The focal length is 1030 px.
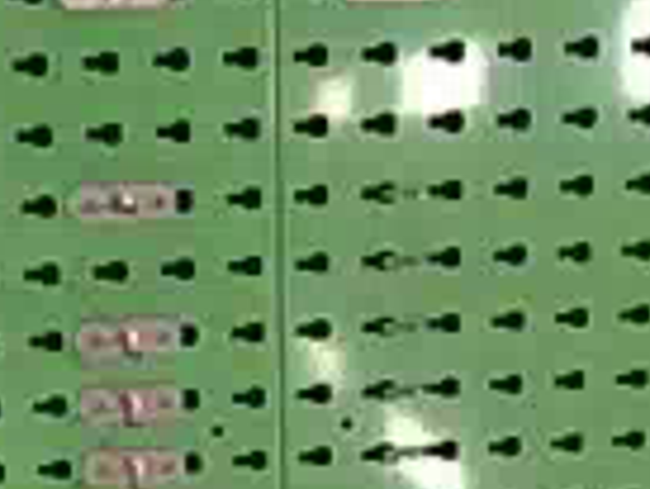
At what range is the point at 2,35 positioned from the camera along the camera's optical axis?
709 millimetres

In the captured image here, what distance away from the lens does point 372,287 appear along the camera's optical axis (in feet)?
2.556

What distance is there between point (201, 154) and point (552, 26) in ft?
0.884

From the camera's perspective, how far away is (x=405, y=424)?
79.5 centimetres

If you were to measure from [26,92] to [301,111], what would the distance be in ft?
0.647

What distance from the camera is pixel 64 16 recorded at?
2.350 ft

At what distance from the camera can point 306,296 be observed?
0.770 meters

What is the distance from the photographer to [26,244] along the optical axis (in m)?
0.726

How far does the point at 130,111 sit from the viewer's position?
0.732 metres

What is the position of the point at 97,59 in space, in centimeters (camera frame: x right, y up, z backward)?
(-16.7, 13.4, -74.3)

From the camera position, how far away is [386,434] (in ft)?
2.601

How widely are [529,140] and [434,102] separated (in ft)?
0.252

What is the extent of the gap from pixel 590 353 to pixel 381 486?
0.621 ft

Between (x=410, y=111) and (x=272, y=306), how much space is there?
0.172 m

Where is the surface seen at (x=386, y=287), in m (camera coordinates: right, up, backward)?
(0.043, -0.033, -0.781)

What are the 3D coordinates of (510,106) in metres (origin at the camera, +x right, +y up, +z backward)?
(0.130, 0.098, -0.785)

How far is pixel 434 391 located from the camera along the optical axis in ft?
2.668
